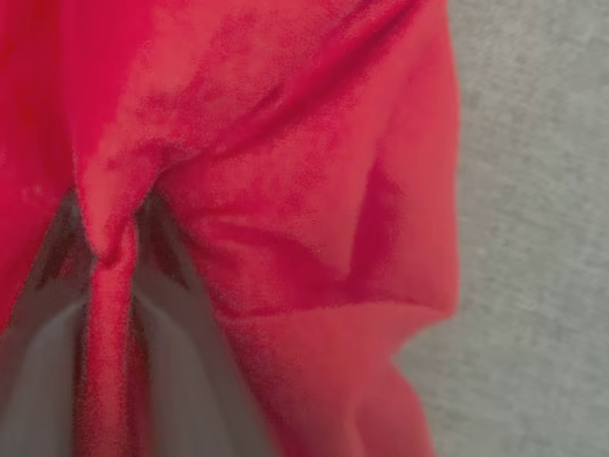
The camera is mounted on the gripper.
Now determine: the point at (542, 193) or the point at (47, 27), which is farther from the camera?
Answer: the point at (542, 193)
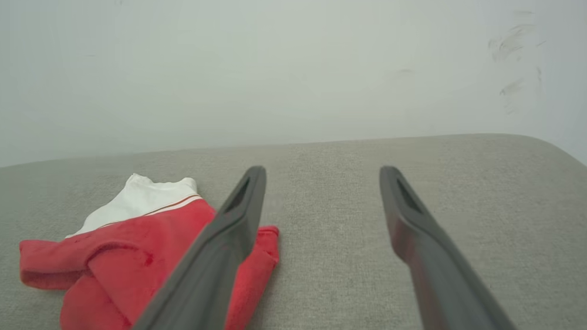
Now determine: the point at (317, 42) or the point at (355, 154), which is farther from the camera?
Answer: the point at (317, 42)
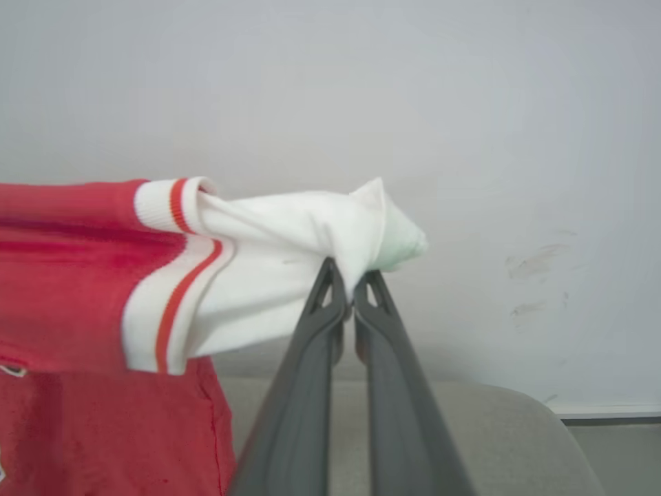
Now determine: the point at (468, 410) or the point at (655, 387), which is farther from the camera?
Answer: the point at (655, 387)
